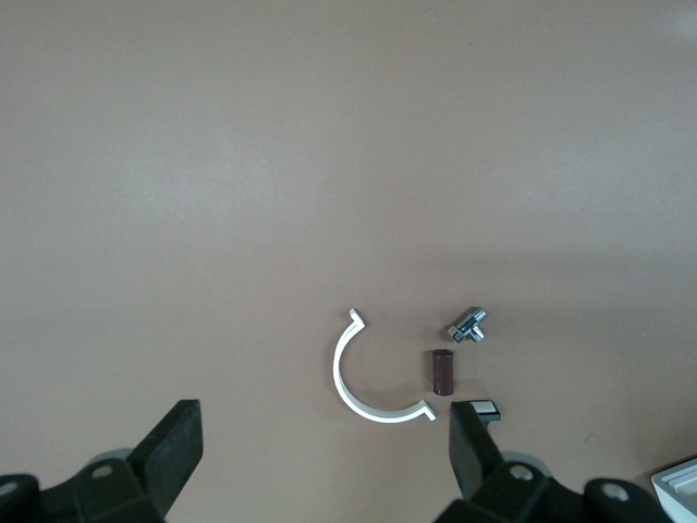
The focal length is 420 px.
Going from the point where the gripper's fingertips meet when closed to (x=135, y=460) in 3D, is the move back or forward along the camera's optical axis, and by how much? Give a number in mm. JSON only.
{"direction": "back", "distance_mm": 51}

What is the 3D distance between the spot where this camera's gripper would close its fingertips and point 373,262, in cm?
45.2

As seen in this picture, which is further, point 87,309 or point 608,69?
point 87,309

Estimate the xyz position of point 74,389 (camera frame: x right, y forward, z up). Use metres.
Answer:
(-0.420, 0.634, -0.187)

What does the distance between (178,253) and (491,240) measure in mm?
453

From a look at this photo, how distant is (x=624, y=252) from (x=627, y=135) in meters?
0.164

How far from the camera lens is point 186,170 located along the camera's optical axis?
596 mm

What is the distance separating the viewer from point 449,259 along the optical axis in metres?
0.609

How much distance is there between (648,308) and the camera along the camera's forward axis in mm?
616

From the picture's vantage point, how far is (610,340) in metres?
0.622

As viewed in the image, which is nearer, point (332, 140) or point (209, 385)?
point (332, 140)

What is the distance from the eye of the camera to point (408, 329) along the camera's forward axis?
621mm

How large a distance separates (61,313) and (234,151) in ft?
1.157

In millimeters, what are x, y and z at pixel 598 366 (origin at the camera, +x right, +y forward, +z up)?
(368, 626, -150)

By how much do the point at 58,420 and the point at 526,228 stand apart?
758 mm

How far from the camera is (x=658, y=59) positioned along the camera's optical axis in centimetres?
57.6

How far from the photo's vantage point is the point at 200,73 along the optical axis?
0.580 meters

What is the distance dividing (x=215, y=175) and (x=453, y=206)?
0.341m

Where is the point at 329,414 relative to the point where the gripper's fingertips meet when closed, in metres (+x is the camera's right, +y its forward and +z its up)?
(-0.024, 0.472, -0.162)

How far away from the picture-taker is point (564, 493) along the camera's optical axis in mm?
106

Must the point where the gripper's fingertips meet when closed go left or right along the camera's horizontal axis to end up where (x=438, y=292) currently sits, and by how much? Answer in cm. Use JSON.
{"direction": "right", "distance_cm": 13.6}

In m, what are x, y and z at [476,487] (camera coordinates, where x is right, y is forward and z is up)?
(0.035, 0.118, -0.062)

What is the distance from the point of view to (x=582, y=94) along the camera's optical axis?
581 millimetres

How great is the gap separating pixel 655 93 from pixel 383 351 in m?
0.525
